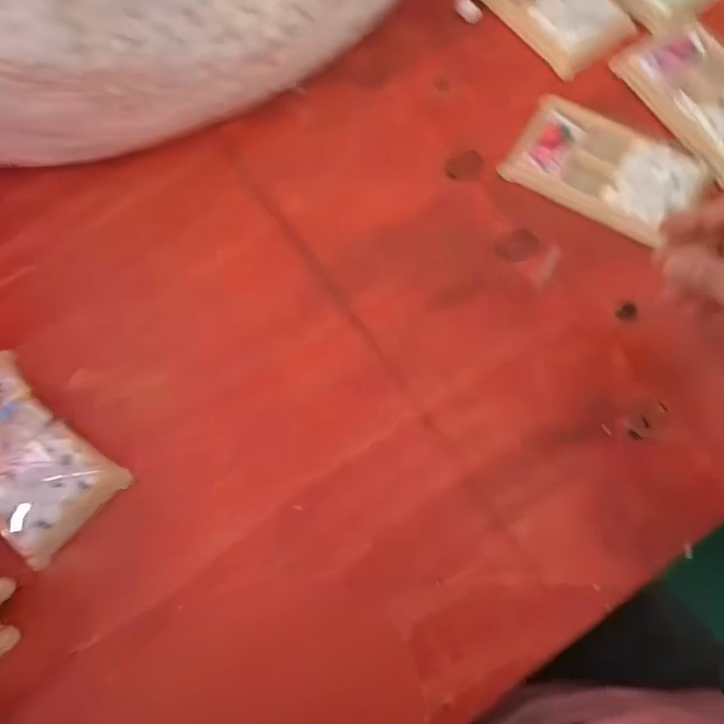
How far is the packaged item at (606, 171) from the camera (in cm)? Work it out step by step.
Edge pixels: (526, 126), (695, 204)
True size ~ 13.9 cm
Size in pixels = sqrt((695 - 526)**2 + (204 - 126)**2) = 186 px
Focal length ~ 570 px
Depth = focal length * true size / size in pixels = 570 * 13.9 / 186 = 42.6 cm
